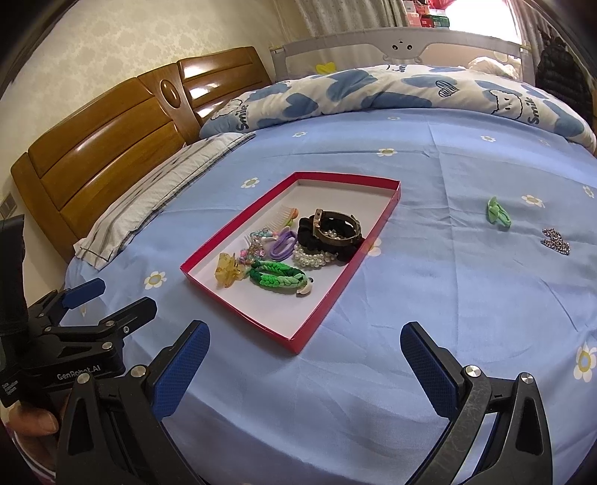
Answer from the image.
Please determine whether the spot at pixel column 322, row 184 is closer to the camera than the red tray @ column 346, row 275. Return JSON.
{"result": false}
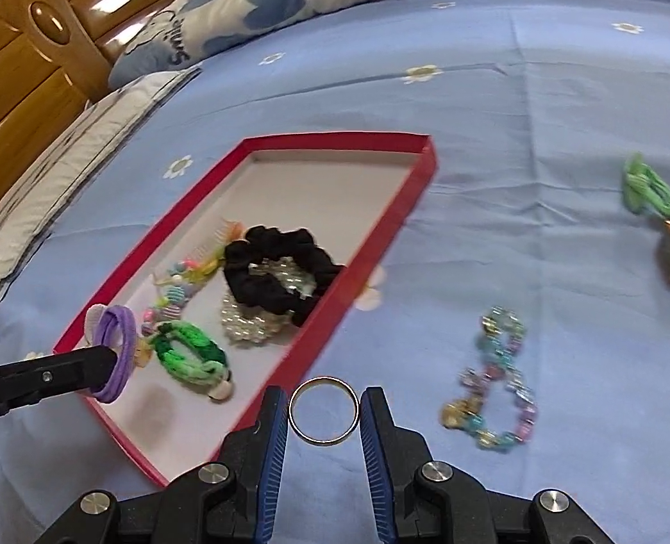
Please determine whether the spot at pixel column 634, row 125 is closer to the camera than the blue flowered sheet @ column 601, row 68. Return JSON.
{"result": true}
